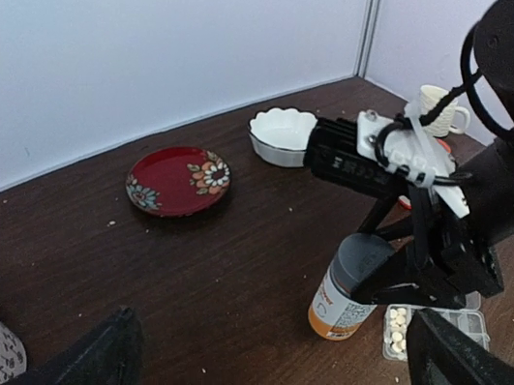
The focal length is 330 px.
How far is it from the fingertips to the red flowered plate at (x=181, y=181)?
40.6 cm
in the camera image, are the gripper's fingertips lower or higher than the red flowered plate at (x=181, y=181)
lower
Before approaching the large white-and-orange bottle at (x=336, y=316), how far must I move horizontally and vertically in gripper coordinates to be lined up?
5.1 cm right / 13.5 cm down
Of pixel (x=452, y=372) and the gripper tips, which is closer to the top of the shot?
the gripper tips
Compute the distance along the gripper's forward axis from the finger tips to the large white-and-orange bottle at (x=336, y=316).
11.2 cm
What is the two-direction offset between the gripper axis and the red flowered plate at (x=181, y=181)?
14.2 cm left / 13.5 cm down
